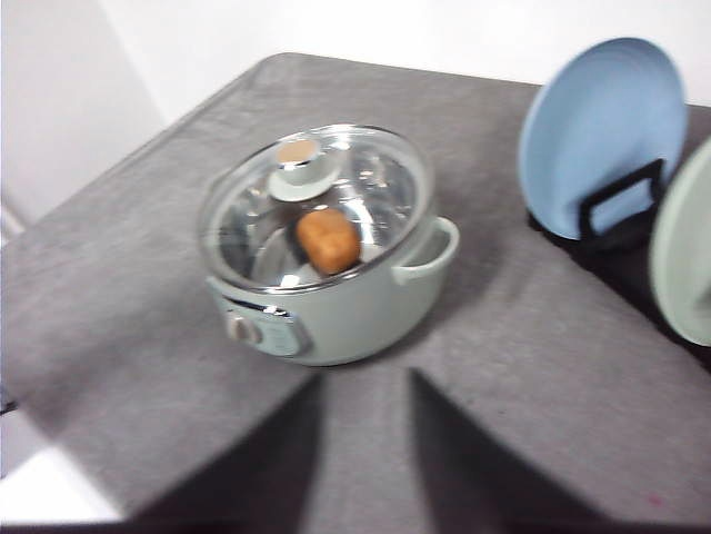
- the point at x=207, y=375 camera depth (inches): 21.7
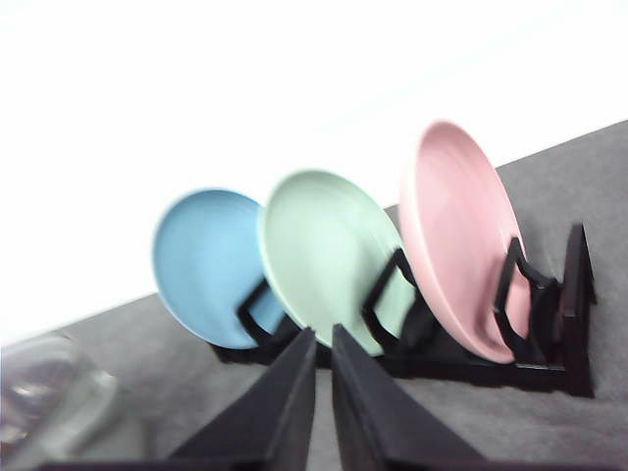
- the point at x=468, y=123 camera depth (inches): 28.2
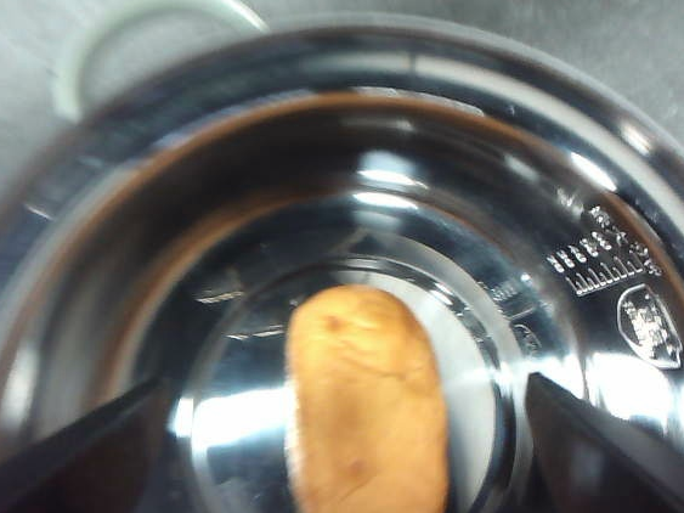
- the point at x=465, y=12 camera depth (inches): 12.7
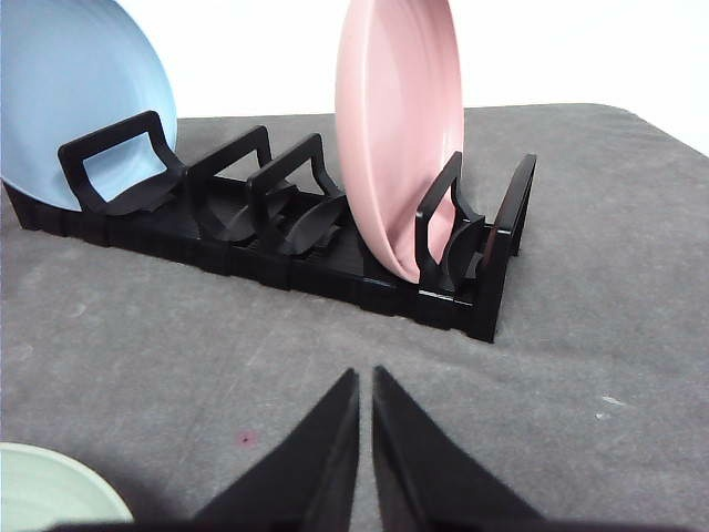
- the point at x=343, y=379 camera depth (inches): 4.7
